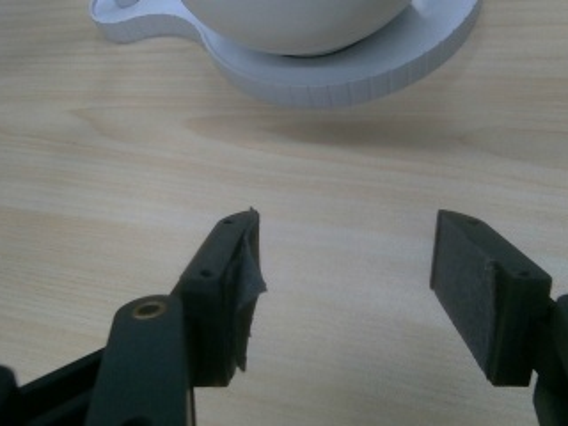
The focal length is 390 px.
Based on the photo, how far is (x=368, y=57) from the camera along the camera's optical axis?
190 mm

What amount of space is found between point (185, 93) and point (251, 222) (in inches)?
6.23

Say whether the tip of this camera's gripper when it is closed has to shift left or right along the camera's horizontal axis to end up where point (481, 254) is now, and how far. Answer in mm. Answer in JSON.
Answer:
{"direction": "right", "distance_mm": 23}

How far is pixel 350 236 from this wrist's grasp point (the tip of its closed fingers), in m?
0.06

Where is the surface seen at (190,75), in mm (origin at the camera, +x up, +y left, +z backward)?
(84, 56, -239)

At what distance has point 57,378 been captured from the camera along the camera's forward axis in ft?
0.21

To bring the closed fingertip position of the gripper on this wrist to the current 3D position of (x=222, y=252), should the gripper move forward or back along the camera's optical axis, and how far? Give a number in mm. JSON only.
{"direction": "back", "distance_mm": 29}

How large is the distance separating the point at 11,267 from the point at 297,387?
0.16 meters

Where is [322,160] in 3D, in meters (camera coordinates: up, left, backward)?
(0.025, -0.019, -0.186)

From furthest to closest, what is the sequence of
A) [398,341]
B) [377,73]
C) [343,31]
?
[377,73], [343,31], [398,341]

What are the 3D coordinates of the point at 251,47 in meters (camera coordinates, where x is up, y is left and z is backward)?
(0.077, 0.015, -0.181)

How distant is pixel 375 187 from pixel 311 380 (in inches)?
3.37

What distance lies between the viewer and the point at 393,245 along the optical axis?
0.518 feet

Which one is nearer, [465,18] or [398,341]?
[398,341]

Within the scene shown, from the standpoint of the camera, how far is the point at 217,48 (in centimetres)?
22.0

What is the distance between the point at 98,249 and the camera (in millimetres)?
197

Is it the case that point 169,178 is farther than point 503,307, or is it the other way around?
point 169,178

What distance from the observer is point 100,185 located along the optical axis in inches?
8.52

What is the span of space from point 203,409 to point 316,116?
0.470ft

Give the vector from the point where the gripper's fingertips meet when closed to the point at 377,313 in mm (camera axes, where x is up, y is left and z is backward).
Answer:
(-33, -19, -36)

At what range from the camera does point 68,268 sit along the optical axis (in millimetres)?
197

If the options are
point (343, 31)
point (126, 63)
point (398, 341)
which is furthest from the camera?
point (126, 63)

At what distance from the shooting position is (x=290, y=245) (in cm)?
17.0

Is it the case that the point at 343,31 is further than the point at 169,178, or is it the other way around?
the point at 169,178

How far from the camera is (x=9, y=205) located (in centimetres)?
22.7

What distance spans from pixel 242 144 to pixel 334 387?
125 millimetres

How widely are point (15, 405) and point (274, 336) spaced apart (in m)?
0.10
